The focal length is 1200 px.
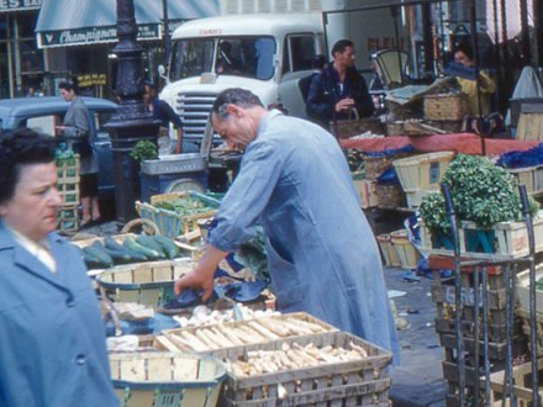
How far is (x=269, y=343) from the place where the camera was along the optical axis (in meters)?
5.32

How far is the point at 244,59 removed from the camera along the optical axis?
20.2 meters

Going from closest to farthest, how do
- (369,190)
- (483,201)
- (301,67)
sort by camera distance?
1. (483,201)
2. (369,190)
3. (301,67)

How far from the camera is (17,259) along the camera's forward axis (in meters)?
3.51

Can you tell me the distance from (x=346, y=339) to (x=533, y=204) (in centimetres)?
312

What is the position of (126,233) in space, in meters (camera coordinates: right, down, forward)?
(-1.22, 0.25, 10.14)

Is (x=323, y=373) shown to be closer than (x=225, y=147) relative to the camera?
Yes

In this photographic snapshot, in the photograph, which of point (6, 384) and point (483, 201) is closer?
point (6, 384)

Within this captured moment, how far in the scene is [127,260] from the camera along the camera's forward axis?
8721mm

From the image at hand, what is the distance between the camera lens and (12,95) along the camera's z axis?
118 ft

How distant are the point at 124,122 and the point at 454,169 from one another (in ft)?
26.4

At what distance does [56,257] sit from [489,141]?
8941mm

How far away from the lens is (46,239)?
3690 mm

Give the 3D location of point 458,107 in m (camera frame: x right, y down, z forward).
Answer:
(2.05, -1.05, 13.11)

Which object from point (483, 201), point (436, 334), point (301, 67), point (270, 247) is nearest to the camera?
point (270, 247)

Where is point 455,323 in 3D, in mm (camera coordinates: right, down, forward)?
(1054, 687, 6849)

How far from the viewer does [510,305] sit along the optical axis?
19.8 feet

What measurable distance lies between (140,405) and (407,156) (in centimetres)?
860

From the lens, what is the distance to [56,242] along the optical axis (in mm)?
3742

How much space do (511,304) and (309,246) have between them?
3.89ft

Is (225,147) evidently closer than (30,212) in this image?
No

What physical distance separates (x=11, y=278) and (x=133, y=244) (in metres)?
5.42

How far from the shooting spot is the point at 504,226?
26.0 ft
